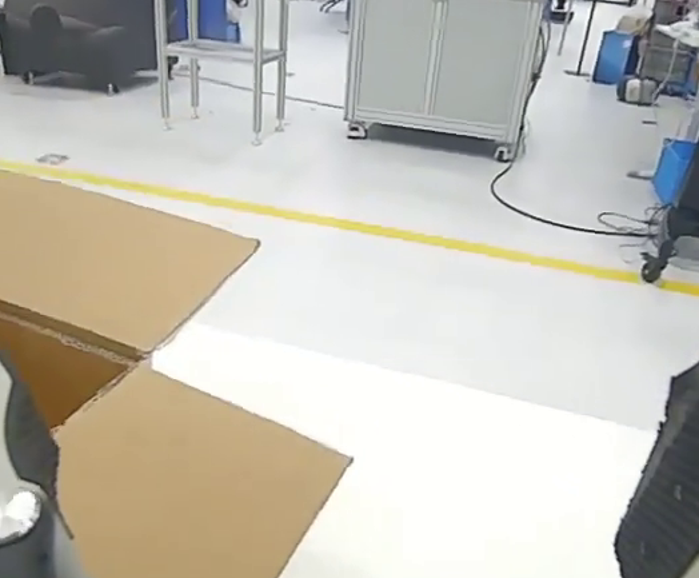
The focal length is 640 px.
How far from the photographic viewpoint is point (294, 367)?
587 mm

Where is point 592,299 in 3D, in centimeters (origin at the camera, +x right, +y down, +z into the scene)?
(80.6, 4.2, 212.7)

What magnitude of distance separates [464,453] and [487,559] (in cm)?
10.1

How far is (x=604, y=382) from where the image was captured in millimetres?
1718

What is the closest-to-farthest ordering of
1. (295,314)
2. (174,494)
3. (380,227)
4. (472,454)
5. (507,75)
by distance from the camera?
(174,494) < (472,454) < (295,314) < (380,227) < (507,75)

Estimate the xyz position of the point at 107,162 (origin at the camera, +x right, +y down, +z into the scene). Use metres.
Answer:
(-1.152, -0.581, 2.985)

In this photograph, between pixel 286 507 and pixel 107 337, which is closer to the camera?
pixel 286 507

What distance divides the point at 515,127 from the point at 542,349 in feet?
6.36

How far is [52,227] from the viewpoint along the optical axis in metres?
0.41

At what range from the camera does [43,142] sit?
313.2 cm

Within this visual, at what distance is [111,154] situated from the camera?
308.6 cm

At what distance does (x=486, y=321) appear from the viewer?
6.431 feet

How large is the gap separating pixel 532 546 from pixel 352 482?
137 millimetres

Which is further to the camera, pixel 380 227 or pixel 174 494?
pixel 380 227

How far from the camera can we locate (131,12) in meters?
4.14

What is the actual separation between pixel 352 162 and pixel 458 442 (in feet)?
9.35

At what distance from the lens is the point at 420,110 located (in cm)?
352.9

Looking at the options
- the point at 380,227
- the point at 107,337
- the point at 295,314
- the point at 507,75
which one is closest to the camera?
the point at 107,337

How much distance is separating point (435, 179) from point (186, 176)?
1183 mm

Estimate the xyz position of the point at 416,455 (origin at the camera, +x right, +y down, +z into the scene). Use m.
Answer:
(0.049, 0.135, 0.501)

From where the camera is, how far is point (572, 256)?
243.2cm

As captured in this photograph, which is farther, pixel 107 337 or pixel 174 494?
pixel 107 337

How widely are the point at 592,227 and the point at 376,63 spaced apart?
4.984ft
